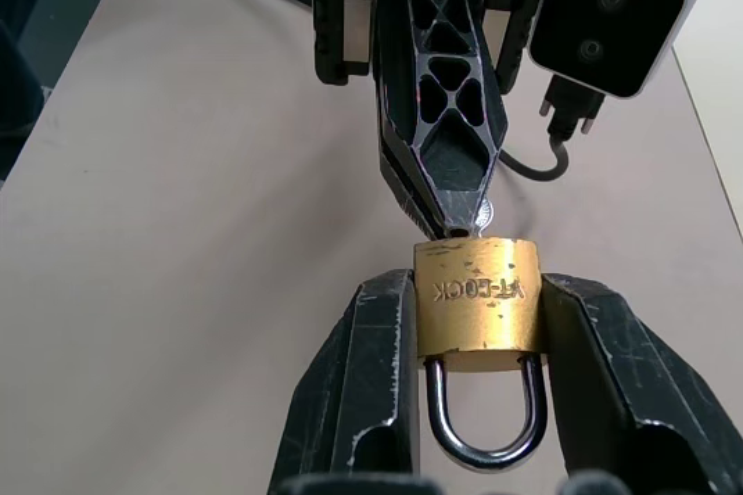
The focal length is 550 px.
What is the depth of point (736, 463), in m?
0.06
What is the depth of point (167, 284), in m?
0.21
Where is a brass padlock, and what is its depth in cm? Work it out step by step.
Position in the image: (478, 284)
Endpoints: (476, 239), (486, 470)
Span in pixels = sqrt((486 - 476)^2 + (470 - 239)^2) = 231 px
True span ≈ 4.0 cm
Distance from the camera = focal length * true span / span in pixels = 550 * 4.0 / 231 = 9.5 cm
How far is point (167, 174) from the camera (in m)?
0.23
